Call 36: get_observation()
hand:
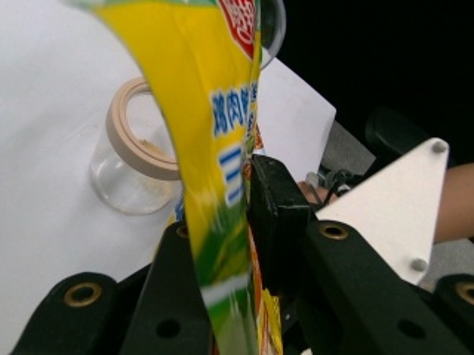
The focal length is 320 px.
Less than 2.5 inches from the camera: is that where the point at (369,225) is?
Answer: no
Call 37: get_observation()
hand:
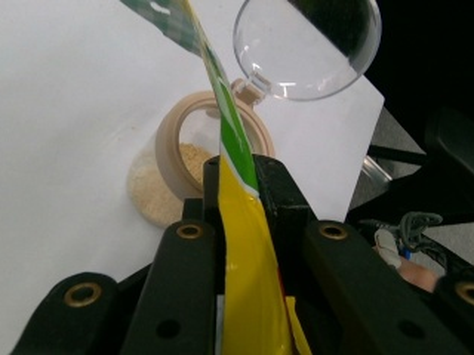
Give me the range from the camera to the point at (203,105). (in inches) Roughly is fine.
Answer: 8 inches
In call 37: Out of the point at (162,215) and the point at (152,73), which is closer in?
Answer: the point at (162,215)
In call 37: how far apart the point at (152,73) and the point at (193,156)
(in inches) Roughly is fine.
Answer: 4 inches
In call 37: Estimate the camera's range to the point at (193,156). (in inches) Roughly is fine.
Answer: 11 inches
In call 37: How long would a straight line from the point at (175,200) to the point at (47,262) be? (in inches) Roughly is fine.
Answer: 4 inches
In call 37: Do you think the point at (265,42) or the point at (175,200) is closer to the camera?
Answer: the point at (265,42)
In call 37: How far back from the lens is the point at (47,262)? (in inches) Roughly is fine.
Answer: 8 inches
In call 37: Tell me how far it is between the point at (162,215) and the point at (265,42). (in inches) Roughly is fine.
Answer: 6 inches
